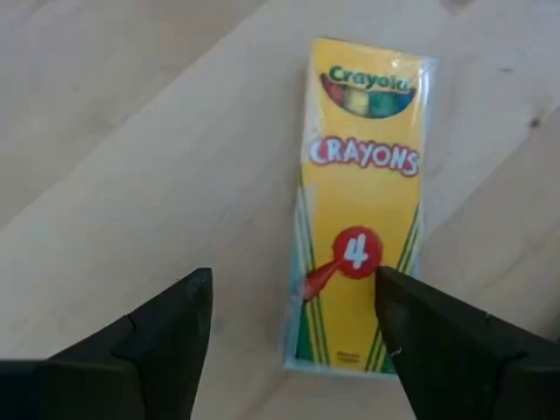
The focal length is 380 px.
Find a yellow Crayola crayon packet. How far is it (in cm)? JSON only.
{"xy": [358, 209], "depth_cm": 10.8}
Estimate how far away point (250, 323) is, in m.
0.12
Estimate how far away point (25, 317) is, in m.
0.12
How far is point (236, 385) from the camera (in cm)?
12.1
